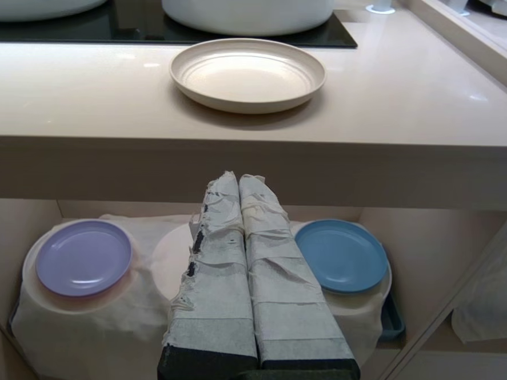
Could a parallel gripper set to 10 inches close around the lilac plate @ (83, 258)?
Yep.
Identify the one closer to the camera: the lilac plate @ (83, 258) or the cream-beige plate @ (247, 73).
The cream-beige plate.
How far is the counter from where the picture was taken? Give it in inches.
18.6 inches.
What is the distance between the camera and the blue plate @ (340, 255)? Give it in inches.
32.4 inches.
